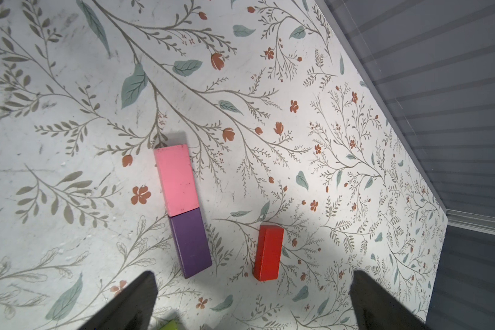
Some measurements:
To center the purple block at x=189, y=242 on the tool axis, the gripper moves 6.0cm to the left and 6.1cm down.
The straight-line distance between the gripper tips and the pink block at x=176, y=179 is 12.1cm.
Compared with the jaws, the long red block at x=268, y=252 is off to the right.
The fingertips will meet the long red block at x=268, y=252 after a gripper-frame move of 2.0cm to the right, 11.1cm down and 11.2cm forward.
